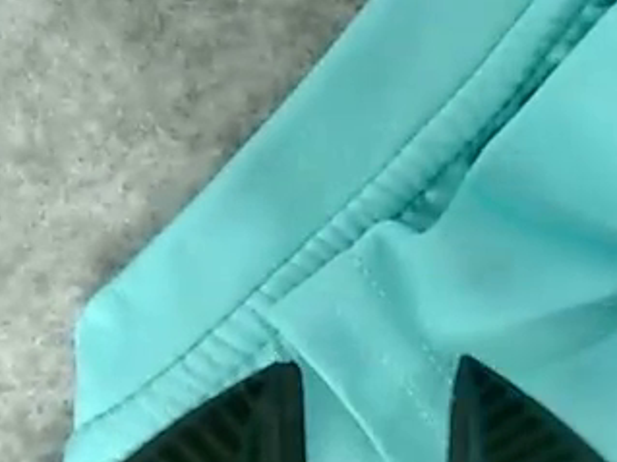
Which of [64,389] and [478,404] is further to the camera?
[64,389]

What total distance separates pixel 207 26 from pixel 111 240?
4.1 centimetres

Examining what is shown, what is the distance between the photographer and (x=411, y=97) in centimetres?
14.0

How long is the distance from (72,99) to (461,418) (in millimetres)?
80

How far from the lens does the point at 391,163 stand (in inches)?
5.59

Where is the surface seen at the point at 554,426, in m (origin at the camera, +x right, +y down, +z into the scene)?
(0.032, 0.025, 0.111)

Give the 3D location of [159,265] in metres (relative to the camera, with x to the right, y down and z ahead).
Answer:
(-0.026, 0.006, 0.153)

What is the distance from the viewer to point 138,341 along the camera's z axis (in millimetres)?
156

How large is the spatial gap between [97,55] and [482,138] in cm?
6.3

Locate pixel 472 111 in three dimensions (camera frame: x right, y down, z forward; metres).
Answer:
(0.026, -0.019, 0.139)

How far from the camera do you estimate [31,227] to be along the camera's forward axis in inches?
6.00

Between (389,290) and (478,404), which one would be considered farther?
(389,290)

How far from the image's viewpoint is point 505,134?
13.6cm

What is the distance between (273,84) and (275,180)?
1.6 cm

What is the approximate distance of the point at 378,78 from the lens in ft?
0.460

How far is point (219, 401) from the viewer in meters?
0.121

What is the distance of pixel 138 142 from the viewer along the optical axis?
5.78 inches

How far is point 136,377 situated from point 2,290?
2.8 cm

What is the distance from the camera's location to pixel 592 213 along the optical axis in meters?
0.137

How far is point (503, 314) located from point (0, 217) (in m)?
0.086
